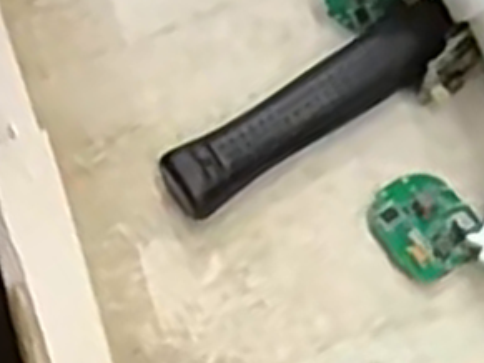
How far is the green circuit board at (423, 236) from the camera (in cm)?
39.7
